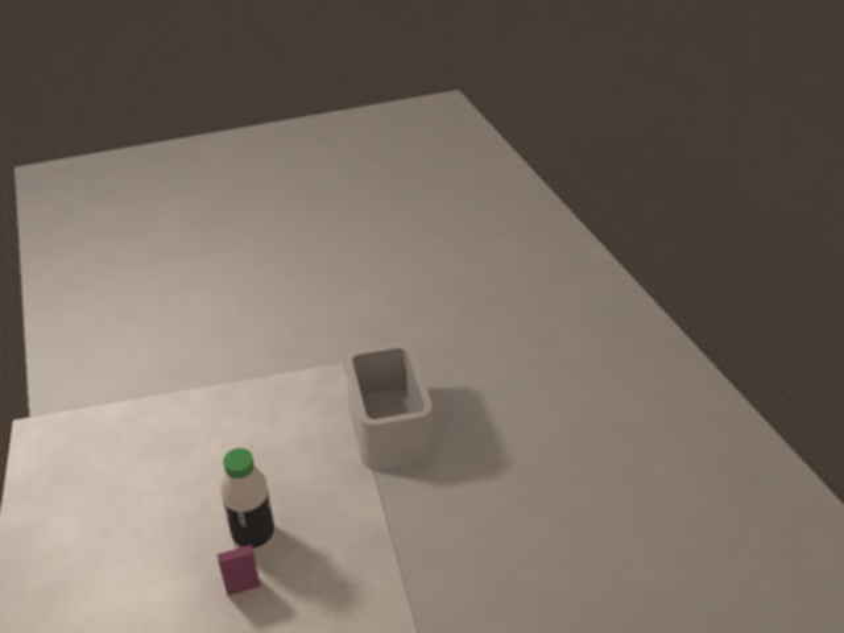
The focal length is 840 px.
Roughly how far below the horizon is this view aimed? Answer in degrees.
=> approximately 41 deg
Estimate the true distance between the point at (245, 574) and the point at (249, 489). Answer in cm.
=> approximately 9.3 cm
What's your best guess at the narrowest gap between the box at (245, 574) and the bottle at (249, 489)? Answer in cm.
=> approximately 2.8 cm
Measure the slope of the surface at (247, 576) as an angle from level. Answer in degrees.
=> approximately 90 deg
